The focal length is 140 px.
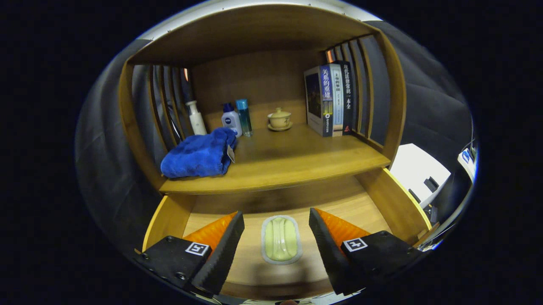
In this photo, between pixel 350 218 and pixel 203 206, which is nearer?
pixel 350 218

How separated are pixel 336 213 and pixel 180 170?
37.3cm

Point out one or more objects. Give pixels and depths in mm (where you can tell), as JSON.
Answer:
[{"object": "pulled-open drawer", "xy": [169, 218], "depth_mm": 223}, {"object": "countertop", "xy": [297, 165], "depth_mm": 284}, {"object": "wooden cabinet", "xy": [394, 106]}, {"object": "pale green soap dish", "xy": [280, 239], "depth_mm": 239}, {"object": "open drawer", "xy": [382, 199], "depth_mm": 251}]

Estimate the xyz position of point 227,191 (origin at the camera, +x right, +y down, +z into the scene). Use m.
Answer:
(-0.090, 0.072, 0.243)

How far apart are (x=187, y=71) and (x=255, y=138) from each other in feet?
1.417

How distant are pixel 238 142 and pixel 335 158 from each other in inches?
11.76

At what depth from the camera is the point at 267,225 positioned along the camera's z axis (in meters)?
0.283

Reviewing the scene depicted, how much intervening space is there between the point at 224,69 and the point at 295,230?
62.8 cm

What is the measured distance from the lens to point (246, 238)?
0.251 meters

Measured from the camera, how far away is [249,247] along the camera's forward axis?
9.05 inches

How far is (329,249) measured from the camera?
71 millimetres

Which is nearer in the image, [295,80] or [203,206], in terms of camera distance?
[203,206]

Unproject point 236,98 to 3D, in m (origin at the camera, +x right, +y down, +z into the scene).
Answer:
(-0.149, -0.261, 0.469)

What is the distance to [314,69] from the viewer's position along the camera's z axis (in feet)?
1.038

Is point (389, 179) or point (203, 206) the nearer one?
point (389, 179)

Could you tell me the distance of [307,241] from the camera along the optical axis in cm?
23.3

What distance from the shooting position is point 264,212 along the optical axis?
1.051 ft

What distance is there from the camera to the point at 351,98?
1.071ft
